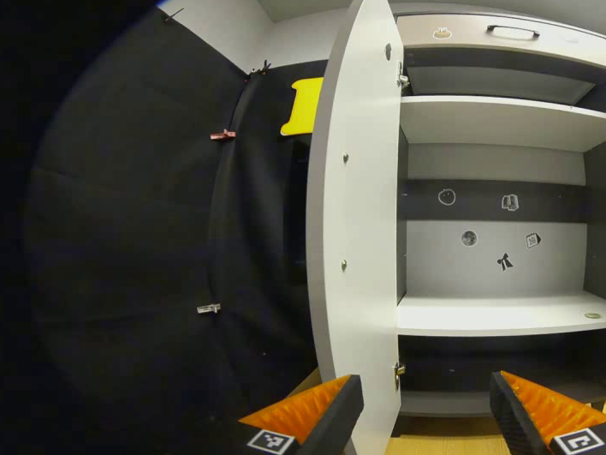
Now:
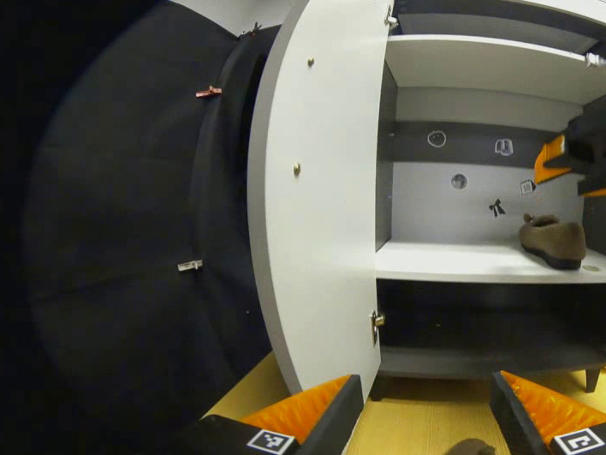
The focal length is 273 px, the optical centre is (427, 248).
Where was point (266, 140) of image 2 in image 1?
[319, 245]
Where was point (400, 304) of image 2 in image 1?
[418, 354]
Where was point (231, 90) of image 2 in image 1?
[243, 133]
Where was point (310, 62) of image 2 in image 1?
[342, 159]
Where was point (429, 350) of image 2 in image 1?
[445, 394]
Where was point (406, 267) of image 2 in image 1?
[422, 324]
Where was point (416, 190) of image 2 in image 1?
[429, 248]
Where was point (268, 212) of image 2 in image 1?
[324, 303]
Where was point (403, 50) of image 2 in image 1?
[415, 110]
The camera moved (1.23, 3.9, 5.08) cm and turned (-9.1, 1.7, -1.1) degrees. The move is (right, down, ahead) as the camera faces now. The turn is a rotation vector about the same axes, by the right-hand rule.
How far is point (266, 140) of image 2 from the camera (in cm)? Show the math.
Match in image 1: (319, 245)
Lens distortion: too large to triangulate
Estimated depth ≈ 13.0 cm
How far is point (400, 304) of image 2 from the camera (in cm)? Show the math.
Match in image 1: (418, 354)
Lens distortion: too large to triangulate
Estimated depth ≈ 68.4 cm
